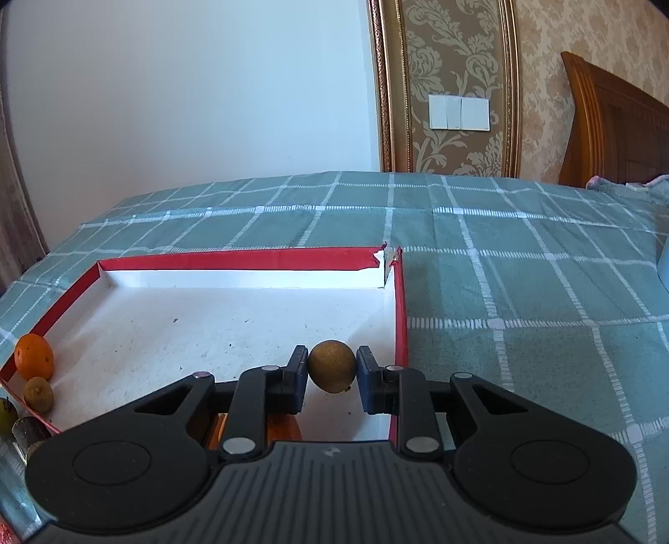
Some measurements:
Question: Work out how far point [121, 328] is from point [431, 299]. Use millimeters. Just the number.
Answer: 266

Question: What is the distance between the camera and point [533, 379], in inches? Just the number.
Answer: 6.3

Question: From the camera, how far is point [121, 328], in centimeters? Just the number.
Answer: 23.2

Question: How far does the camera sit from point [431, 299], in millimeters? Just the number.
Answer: 237

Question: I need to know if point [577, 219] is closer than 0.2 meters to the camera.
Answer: No

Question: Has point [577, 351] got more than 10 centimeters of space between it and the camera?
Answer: Yes

